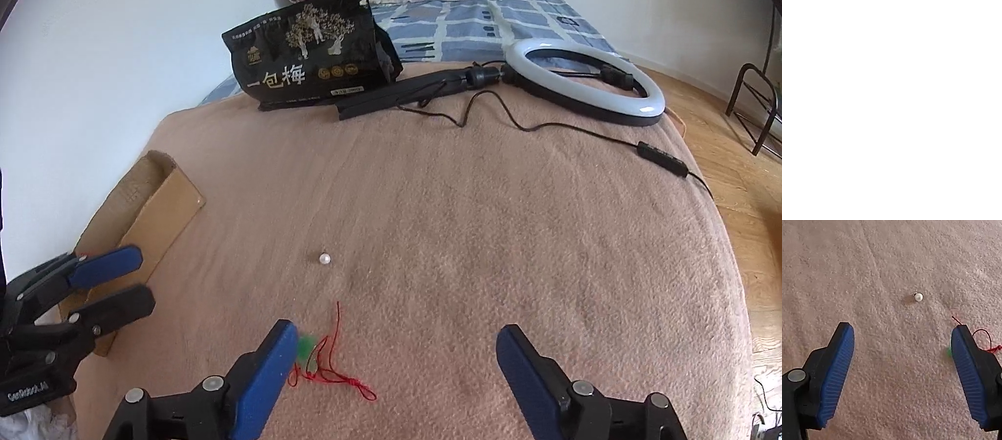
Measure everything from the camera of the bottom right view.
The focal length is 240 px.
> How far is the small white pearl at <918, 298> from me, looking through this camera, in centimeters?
Roughly 25 cm.
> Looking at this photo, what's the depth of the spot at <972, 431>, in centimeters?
It's about 20 cm away.
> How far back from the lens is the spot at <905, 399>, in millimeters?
205 mm or so.
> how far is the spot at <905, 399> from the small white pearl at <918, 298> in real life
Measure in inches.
The distance is about 4 in.
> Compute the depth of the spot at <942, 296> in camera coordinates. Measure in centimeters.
Close to 26 cm.
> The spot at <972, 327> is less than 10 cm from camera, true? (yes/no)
no
